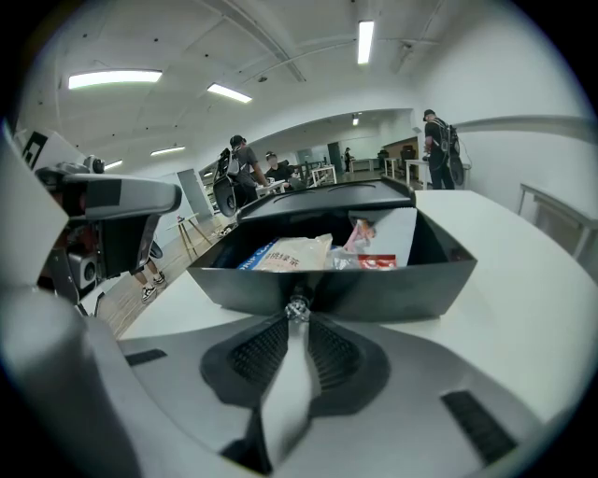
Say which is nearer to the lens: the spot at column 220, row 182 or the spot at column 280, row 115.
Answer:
spot at column 220, row 182
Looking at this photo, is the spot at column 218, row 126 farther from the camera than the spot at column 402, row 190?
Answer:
yep
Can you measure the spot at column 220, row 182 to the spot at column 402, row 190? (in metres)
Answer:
1.69
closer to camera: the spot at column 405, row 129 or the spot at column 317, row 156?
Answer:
spot at column 405, row 129
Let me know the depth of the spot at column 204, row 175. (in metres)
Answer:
4.79
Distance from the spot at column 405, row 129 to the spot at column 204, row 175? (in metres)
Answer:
7.32
